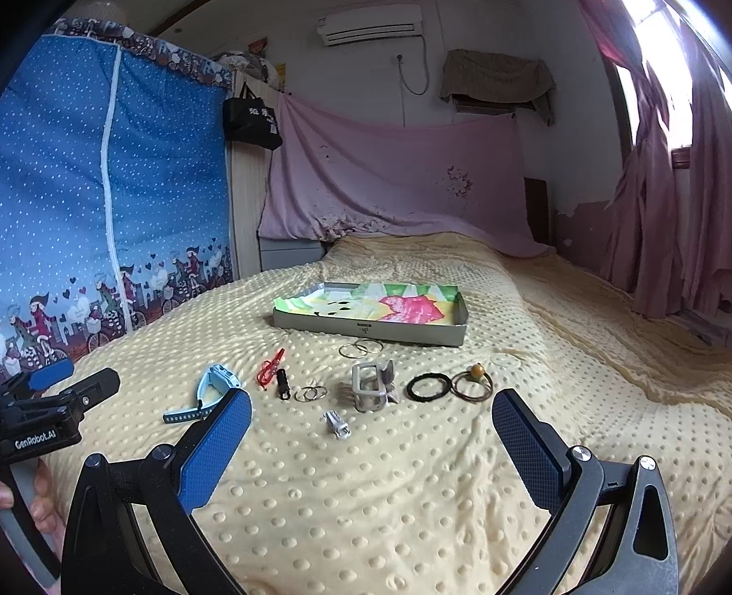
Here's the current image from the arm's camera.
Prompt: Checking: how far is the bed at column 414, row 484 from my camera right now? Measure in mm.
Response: 203 mm

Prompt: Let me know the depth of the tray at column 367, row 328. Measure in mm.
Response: 464 mm

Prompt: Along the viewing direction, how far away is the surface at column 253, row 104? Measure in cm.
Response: 124.6 cm

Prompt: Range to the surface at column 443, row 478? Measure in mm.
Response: 206 mm

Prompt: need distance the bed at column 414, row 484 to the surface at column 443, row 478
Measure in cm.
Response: 2.7 cm

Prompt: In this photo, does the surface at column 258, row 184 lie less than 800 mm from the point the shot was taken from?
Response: no

